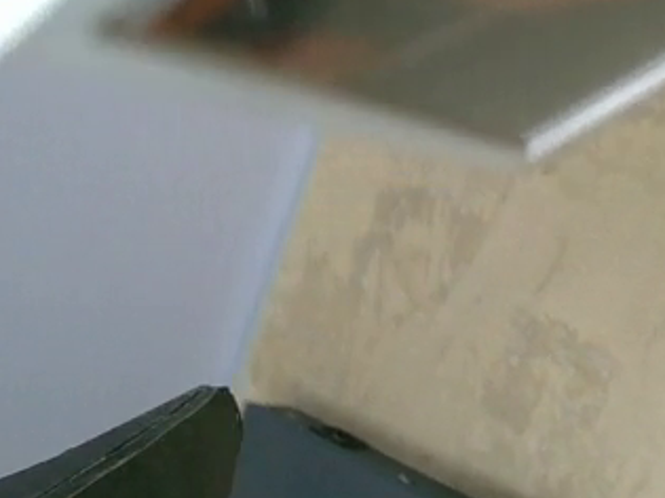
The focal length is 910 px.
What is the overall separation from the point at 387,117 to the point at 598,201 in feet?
0.496

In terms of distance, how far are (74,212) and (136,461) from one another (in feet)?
1.763

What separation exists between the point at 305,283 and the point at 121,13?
396mm

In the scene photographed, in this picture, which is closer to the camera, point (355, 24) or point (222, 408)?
point (222, 408)

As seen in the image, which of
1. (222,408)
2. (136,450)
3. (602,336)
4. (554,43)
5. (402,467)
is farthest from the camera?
(402,467)

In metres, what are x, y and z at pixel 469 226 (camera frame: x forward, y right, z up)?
(0.587, 0.090, 0.014)

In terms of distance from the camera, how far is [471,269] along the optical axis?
0.579 meters

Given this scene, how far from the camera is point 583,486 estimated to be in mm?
495

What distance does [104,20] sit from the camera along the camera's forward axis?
0.997 ft

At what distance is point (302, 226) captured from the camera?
69.9 cm

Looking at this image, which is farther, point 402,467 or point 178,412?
point 402,467

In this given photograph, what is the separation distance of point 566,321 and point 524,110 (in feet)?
0.414

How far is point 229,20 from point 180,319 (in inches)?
15.95

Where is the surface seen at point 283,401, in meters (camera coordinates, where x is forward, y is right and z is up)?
(0.677, -0.031, -0.110)

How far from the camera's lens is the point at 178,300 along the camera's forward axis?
700mm

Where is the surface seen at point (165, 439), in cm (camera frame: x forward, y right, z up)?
(12.8, -2.1, -2.5)

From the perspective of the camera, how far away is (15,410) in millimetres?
649

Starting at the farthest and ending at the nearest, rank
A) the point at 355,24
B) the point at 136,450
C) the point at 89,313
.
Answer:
the point at 89,313 → the point at 355,24 → the point at 136,450

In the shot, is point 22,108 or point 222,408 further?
point 22,108

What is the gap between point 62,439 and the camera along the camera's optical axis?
2.212 feet

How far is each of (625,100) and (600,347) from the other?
14.6 centimetres

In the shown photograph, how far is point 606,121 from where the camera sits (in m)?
0.525

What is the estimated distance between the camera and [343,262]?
2.174 ft
